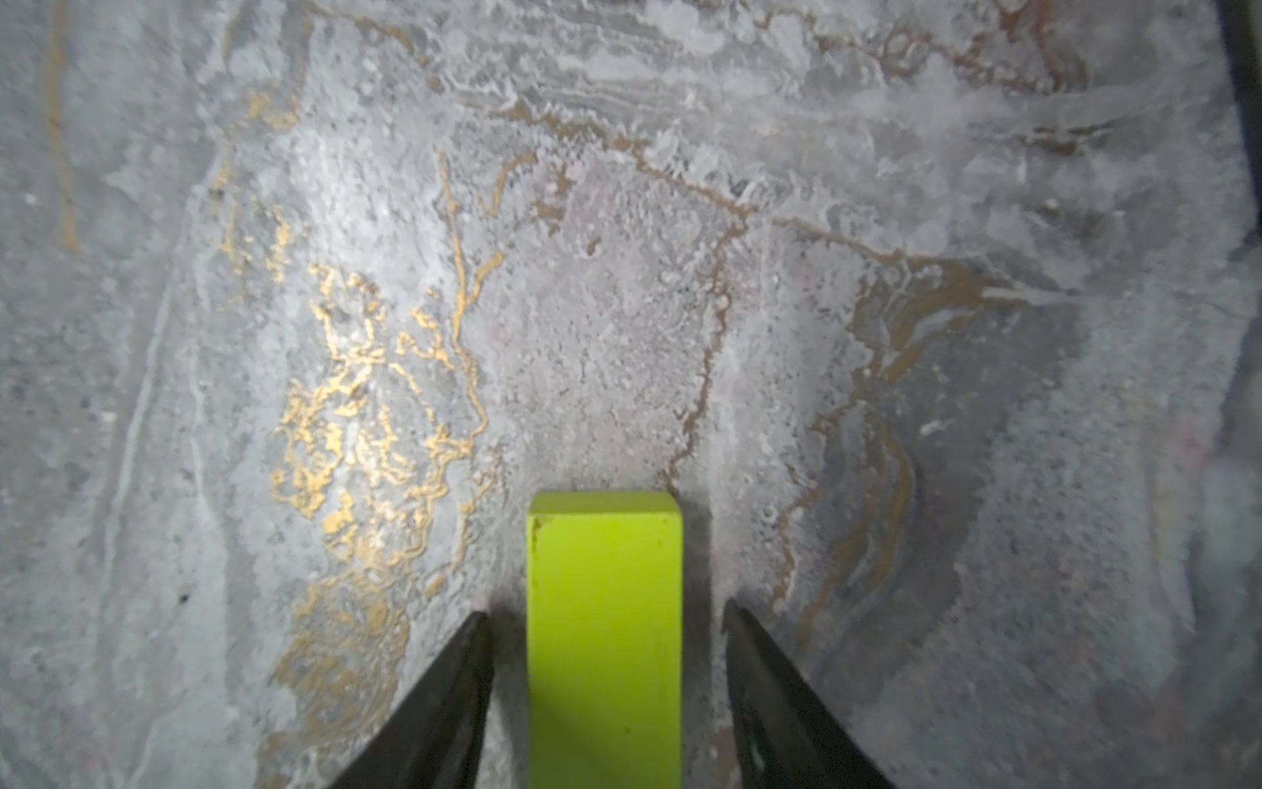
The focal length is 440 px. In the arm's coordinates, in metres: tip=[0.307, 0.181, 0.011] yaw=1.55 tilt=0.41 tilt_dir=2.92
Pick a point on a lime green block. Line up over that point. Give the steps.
Lime green block: at (602, 540)
Where the gripper would land: (614, 637)
Gap right in the picture: about -0.004 m
Gap up in the picture: about 0.025 m
Picture right, in the arm's axes = (cos(yaw), sin(yaw)) = (cos(1.55), sin(1.55)) = (0.021, 1.000)
Picture up, in the arm's axes = (-sin(yaw), cos(yaw)) = (-1.000, 0.021)
Move = gap right * picture right + gap up * picture up = -0.004 * (0.021, 1.000) + 0.025 * (-1.000, 0.021) = (-0.025, -0.003) m
Target = tip + move = (0.307, 0.181) + (-0.025, -0.003) = (0.282, 0.178) m
Length of the move = sqrt((-0.025)^2 + (-0.003)^2) = 0.025 m
Lined up to begin with (within 0.02 m)? 0.025 >= 0.02, so no
